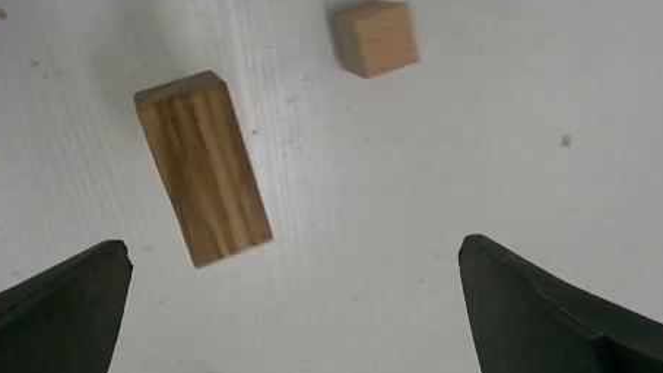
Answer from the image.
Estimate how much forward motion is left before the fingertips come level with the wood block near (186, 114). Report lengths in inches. To be level with the wood block near (186, 114), the gripper must still advance 2.1 inches.
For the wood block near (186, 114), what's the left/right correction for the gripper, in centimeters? Centering the tool tip on the wood block near (186, 114) calls for a sideways translation of 3.5 centimeters to the left.
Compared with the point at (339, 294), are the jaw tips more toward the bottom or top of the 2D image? The jaw tips are closer to the top edge than the point at (339, 294).
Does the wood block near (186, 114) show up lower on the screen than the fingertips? No.
